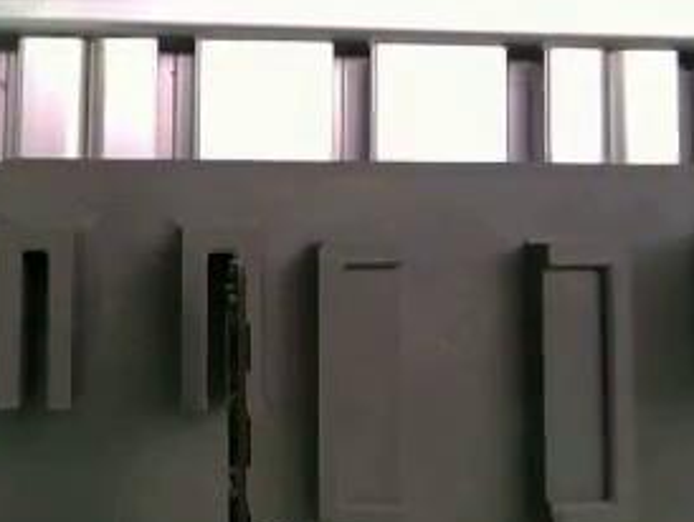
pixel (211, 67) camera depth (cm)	21.9
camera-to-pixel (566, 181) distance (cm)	22.9
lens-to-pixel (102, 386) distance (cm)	21.1
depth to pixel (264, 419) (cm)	21.8
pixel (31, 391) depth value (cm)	19.8
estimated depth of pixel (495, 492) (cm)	22.8
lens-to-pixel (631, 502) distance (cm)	22.1
